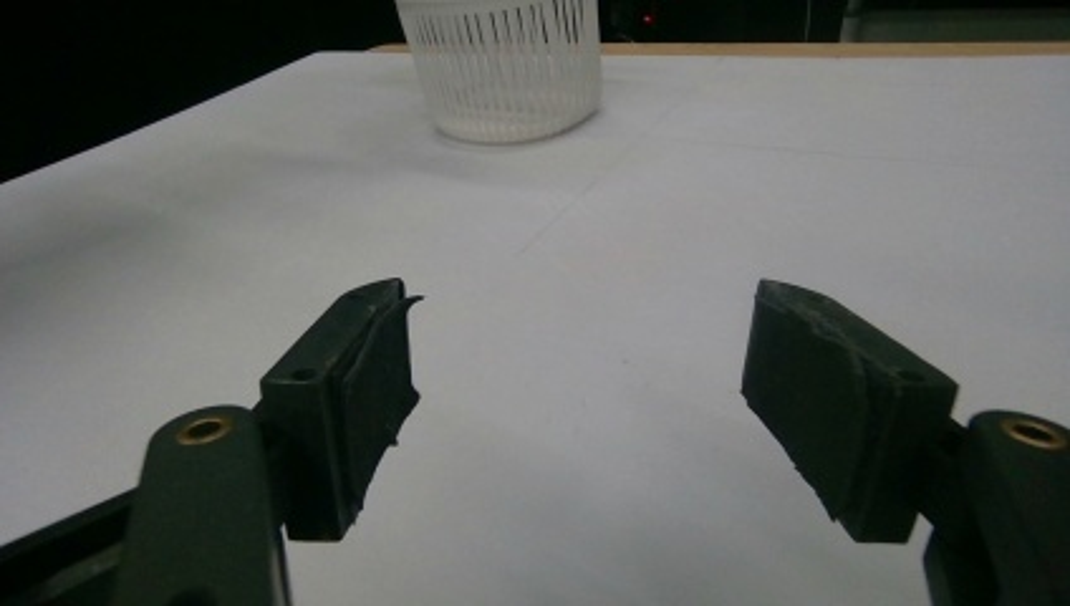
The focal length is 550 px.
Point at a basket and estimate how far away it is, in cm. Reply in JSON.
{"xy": [505, 64], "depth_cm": 31.6}
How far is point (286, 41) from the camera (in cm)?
86.2
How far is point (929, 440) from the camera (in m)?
0.069
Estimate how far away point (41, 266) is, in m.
0.334
